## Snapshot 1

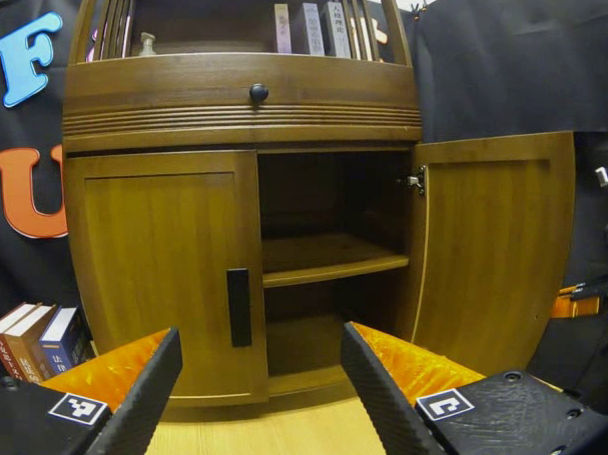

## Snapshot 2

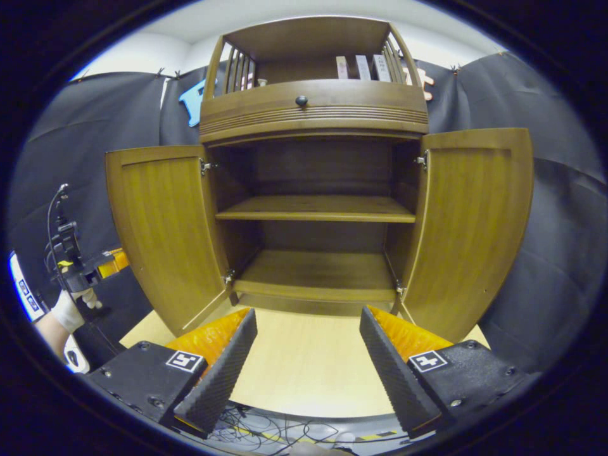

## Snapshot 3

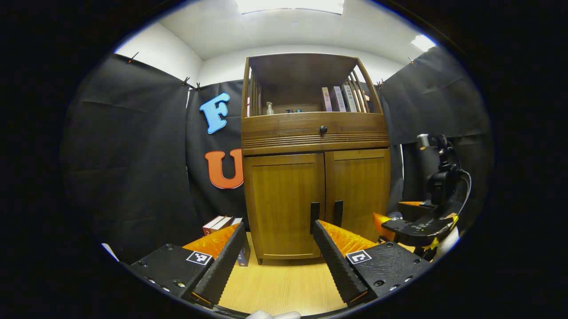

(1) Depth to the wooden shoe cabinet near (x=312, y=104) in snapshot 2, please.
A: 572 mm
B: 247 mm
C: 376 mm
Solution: C
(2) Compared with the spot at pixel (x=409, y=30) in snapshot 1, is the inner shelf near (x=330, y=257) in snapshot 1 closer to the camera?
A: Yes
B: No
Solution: A
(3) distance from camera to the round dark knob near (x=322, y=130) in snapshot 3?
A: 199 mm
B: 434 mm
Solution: B
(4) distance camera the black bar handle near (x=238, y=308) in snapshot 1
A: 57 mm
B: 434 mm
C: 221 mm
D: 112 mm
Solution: B
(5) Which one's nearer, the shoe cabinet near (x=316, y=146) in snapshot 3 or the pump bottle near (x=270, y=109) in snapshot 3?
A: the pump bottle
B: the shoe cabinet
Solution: B
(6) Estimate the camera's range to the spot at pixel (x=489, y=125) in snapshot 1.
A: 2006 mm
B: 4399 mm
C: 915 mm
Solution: C
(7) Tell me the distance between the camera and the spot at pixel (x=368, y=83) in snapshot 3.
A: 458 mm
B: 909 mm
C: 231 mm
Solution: A
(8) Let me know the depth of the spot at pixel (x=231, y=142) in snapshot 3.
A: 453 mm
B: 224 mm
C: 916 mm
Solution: C
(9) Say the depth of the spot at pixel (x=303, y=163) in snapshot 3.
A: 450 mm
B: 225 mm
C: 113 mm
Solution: A
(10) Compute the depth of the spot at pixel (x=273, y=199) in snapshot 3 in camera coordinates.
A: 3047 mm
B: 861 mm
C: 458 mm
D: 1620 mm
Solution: C
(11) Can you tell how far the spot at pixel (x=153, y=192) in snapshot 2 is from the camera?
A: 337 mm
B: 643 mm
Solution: A
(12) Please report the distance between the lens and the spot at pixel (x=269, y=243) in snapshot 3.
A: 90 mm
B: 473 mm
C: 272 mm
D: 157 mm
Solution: B
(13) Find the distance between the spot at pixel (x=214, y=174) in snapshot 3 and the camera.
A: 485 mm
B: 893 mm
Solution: B
